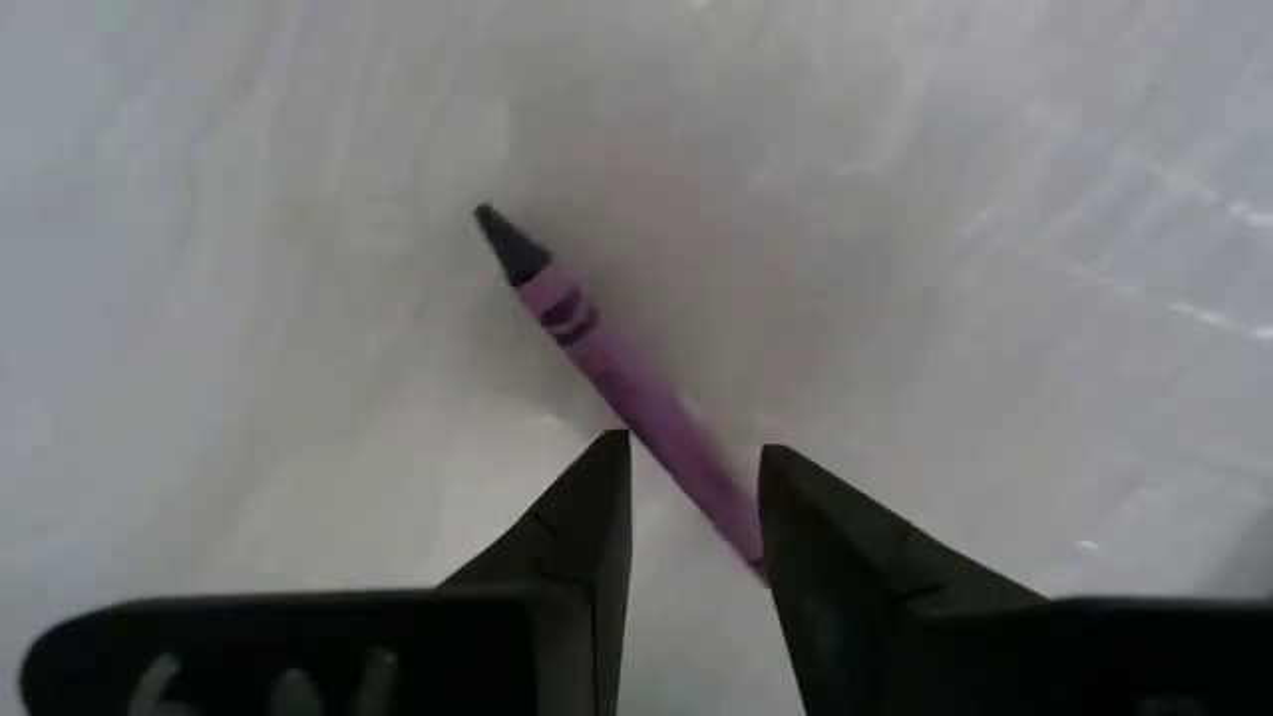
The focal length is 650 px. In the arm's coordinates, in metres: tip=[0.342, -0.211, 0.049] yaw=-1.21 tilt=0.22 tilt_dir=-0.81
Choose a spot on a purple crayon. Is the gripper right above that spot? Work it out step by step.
Purple crayon: at (607, 376)
Going straight down, the gripper lands at: (693, 449)
Offset right in the image: about -0.015 m
Offset up in the image: about 0.014 m
Image right, in the arm's axes = (cos(yaw), sin(yaw)) = (cos(-1.21), sin(-1.21)) = (0.353, -0.936)
Image up, in the arm's axes = (-sin(yaw), cos(yaw)) = (0.936, 0.353)
Move = offset right * image right + offset up * image up = -0.015 * (0.353, -0.936) + 0.014 * (0.936, 0.353) = (0.008, 0.019) m
New position = tip + move = (0.342, -0.211) + (0.008, 0.019) = (0.350, -0.192) m
Distance to move = sqrt(0.008^2 + 0.019^2) = 0.021 m
Lined up (within 0.02 m)? 0.021 >= 0.02, so no
